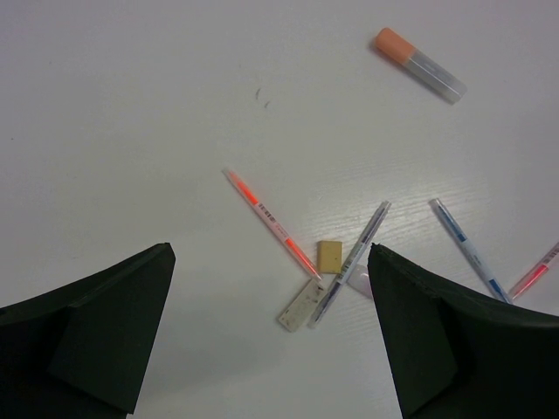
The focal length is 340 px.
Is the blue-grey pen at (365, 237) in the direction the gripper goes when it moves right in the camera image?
yes
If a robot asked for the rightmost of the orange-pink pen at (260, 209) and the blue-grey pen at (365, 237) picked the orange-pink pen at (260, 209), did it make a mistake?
yes
